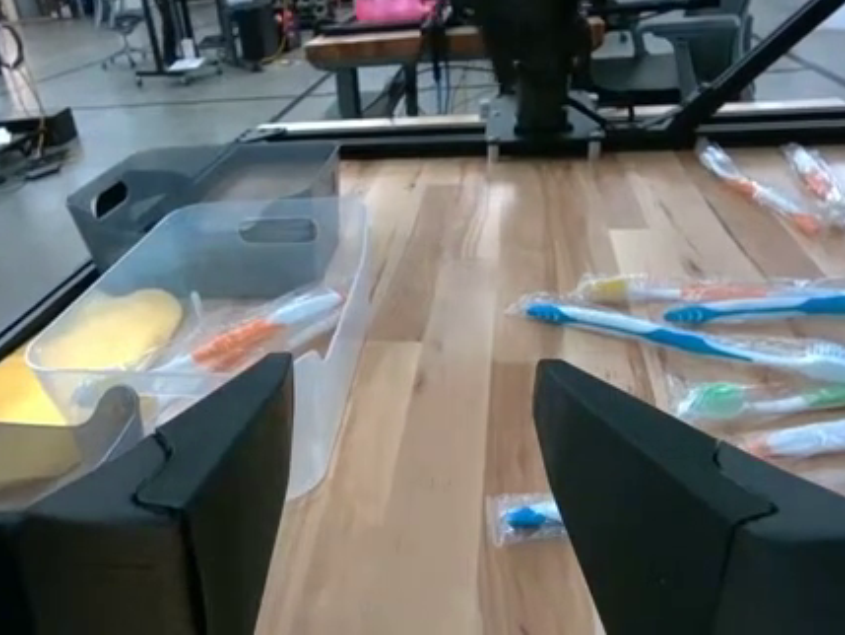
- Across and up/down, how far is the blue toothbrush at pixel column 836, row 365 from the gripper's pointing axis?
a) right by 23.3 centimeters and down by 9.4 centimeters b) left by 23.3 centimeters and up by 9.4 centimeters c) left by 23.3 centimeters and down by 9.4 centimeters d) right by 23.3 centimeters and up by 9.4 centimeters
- a)
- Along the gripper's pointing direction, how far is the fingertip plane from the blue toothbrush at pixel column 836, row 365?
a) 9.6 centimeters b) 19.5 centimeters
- b)
